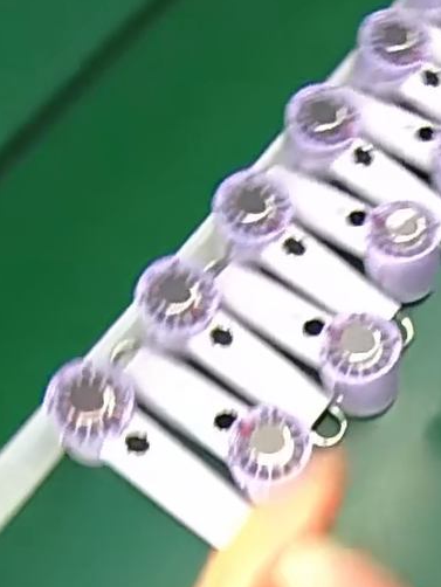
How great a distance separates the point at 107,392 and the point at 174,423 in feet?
0.186

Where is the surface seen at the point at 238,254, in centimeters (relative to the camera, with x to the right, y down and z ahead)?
(1.7, -3.2, 69.4)

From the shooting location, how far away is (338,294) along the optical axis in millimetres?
674

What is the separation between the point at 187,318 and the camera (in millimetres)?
628

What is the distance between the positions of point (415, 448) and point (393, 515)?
7.3 centimetres

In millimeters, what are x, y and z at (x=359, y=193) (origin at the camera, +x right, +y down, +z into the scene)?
(124, -86, 706)

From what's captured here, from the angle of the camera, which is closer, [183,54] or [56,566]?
[56,566]

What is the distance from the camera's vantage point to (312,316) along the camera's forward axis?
645 mm

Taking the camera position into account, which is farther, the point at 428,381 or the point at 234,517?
the point at 428,381

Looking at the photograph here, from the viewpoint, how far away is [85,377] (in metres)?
0.604

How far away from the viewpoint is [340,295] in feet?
2.213

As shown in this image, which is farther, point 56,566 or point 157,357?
point 56,566

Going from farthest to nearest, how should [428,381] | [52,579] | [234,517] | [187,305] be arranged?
[52,579], [428,381], [187,305], [234,517]

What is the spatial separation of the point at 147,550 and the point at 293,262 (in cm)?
38.6

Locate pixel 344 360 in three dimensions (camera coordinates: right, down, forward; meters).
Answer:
(0.096, 0.052, 0.596)

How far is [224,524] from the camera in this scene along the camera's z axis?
573 millimetres

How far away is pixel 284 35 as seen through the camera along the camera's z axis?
1.760 meters

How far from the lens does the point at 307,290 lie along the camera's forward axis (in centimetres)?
67.8

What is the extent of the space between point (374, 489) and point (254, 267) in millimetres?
251

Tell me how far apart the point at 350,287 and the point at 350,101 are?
185 millimetres

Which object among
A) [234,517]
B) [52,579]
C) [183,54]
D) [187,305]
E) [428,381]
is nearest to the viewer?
[234,517]

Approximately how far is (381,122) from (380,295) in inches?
6.91

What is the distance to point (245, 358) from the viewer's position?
634 millimetres
